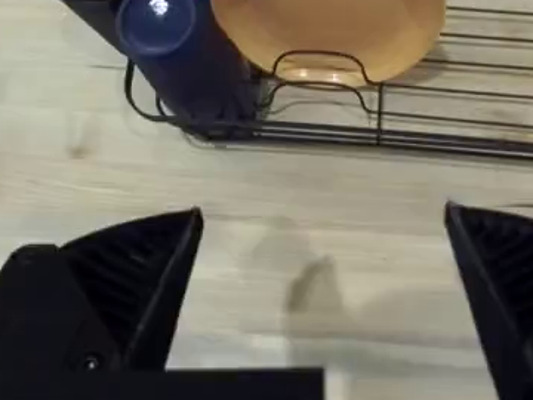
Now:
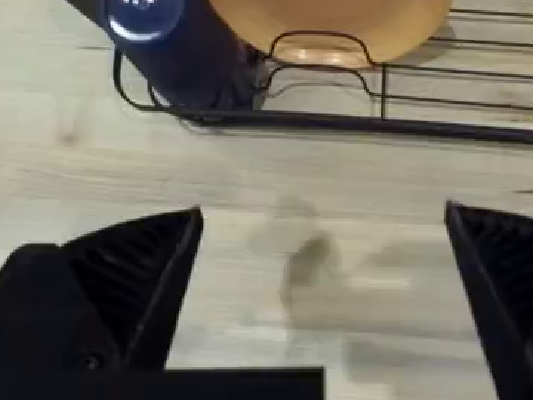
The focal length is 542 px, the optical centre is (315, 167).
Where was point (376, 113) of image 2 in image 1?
[374, 127]
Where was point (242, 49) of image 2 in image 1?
[246, 66]
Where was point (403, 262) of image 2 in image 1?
[399, 273]
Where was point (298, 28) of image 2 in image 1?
[299, 48]
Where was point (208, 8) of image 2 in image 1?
[215, 26]
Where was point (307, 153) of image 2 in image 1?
[307, 167]
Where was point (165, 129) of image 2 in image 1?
[170, 144]
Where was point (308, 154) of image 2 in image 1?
[308, 168]
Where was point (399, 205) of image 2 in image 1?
[395, 217]
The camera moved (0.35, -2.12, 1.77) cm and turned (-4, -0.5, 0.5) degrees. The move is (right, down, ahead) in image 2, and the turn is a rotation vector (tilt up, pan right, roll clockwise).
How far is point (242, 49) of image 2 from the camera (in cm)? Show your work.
Same point in image 1: (246, 66)
Lens distortion: small
With the camera's turn undone = (246, 66) rotated by (4, 0.5, -0.5) degrees = (249, 27)
Disparity in y = 27 − 49 = -22 px
Pixels from centre = 27 − 167 = -140 px
Depth = (focal length × move down − pixels from centre × move ahead) / disparity = (542 × (-2.12) − (-140) × 1.77) / (-22) = (-1149.04 − (-247.8)) / (-22) = -901.24 / (-22) = 41.0 cm
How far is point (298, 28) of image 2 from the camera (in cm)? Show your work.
Same point in image 1: (299, 48)
Lens distortion: small
With the camera's turn undone = (299, 48) rotated by (4, 0.5, -0.5) degrees = (302, 8)
Disparity in y = 8 − 28 = -20 px
Pixels from centre = 8 − 167 = -159 px
Depth = (focal length × move down − pixels from centre × move ahead) / disparity = (542 × (-2.12) − (-159) × 1.77) / (-20) = (-1149.04 − (-281.43)) / (-20) = -867.61 / (-20) = 43.4 cm
